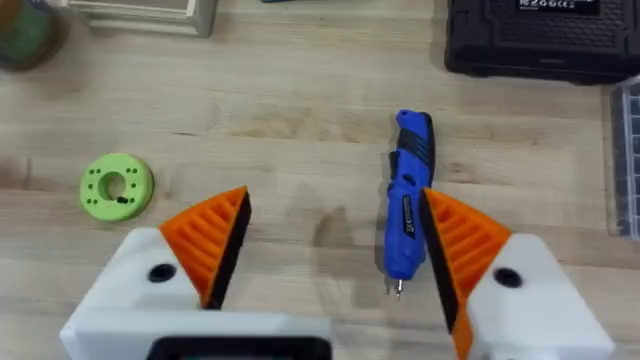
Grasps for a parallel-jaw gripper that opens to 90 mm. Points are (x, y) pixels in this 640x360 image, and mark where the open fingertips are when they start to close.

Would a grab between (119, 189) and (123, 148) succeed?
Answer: Yes

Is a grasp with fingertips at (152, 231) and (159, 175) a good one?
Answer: No

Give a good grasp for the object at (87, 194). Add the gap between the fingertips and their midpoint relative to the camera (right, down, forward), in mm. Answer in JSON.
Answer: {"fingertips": [[120, 188], [124, 227]], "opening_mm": 51, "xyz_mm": [-263, 42, 476]}

